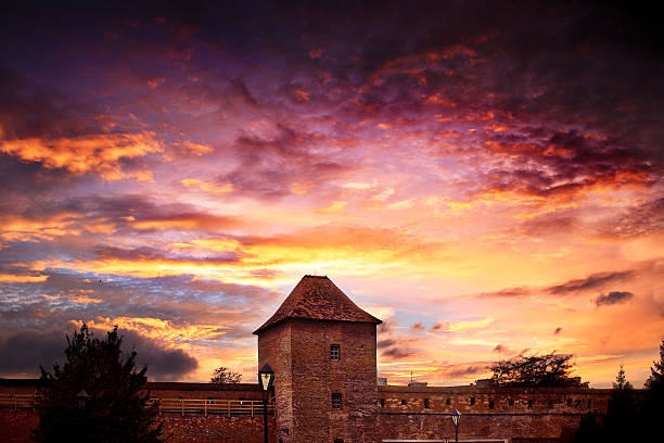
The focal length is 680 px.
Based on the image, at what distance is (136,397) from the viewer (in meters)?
23.3

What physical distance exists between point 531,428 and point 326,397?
49.1 ft

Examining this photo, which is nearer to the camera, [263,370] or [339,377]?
[263,370]

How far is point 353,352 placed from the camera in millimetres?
40344

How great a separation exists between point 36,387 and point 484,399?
26.8 m

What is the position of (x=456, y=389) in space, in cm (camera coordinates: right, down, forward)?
(794, 1071, 4356)

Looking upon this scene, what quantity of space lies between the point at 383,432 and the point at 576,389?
47.7 ft

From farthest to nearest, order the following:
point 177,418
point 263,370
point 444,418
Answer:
point 444,418, point 177,418, point 263,370

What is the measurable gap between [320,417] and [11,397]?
52.3 feet

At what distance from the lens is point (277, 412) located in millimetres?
39625

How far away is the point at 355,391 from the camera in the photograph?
3966cm

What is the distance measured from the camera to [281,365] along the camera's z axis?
40094 millimetres

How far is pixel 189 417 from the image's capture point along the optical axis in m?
36.1

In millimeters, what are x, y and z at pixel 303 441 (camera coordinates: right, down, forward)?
(-1574, 12031, 37344)

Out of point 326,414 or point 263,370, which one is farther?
point 326,414

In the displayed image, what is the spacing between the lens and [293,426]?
123ft

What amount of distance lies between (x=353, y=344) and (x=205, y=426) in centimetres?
968

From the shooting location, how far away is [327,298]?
4197cm

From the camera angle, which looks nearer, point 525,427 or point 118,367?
point 118,367

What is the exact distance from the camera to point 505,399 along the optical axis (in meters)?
44.5

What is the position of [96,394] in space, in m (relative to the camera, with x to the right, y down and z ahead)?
(-7.79, 5.71, 22.50)

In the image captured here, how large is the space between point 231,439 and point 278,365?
5501 millimetres

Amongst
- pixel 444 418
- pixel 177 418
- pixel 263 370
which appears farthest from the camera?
pixel 444 418
